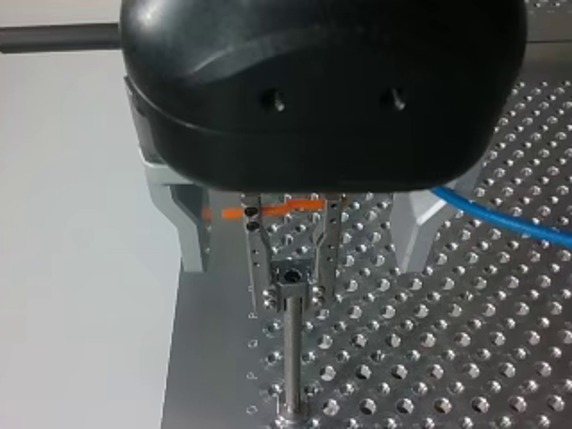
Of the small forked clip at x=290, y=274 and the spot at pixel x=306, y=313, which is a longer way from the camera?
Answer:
the spot at pixel x=306, y=313
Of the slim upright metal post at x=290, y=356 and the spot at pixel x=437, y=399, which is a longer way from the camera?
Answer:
the spot at pixel x=437, y=399
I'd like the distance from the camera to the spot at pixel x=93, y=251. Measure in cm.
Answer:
approximately 38.4cm
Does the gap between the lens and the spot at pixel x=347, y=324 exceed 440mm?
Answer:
no
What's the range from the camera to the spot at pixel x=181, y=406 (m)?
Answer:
approximately 0.295m
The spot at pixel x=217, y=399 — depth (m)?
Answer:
approximately 0.298m
